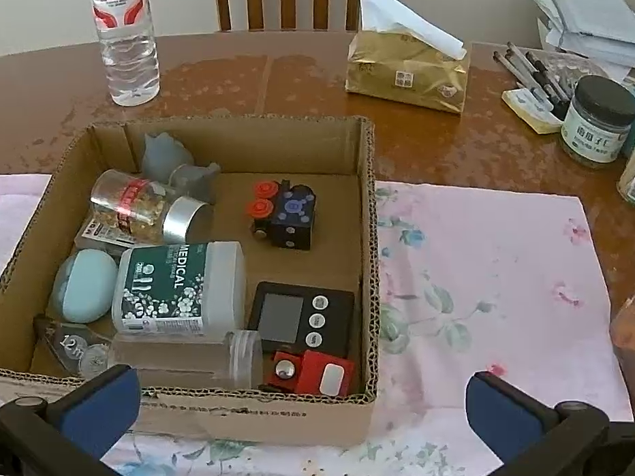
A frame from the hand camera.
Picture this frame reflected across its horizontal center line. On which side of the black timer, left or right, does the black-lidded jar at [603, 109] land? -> right
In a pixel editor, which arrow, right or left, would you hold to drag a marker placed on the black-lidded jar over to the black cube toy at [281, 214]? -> left
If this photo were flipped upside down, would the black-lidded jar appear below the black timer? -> yes
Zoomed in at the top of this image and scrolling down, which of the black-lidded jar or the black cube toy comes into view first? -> the black-lidded jar
